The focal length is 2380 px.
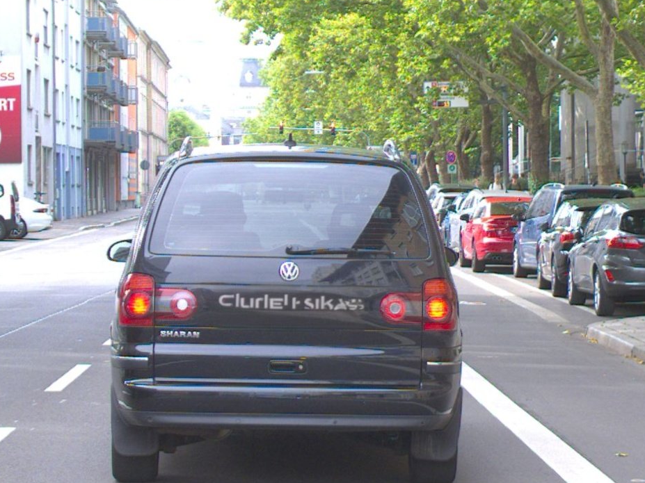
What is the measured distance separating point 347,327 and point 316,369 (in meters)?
0.25

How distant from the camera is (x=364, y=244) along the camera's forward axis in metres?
11.0

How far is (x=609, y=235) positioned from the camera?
3158 centimetres

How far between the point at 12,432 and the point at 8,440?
1.09ft

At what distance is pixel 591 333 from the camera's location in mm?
26644

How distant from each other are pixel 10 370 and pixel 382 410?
378 inches

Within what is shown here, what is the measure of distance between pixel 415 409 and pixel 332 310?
1.95ft

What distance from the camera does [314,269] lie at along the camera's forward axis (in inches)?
430

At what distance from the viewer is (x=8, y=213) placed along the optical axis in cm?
6020

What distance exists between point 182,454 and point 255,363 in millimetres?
858

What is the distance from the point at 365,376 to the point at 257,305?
0.59 m

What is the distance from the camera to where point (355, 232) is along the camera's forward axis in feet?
36.0

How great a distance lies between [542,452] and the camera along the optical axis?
14038 mm

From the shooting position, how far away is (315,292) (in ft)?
35.3

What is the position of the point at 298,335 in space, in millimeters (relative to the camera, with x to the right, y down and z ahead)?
(-109, 428, 10922)

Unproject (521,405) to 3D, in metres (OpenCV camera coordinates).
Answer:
(1.44, 1.18, 17.21)

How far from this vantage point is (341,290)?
35.7 ft

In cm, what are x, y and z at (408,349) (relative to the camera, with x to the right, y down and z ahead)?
(40, 49, 1099)
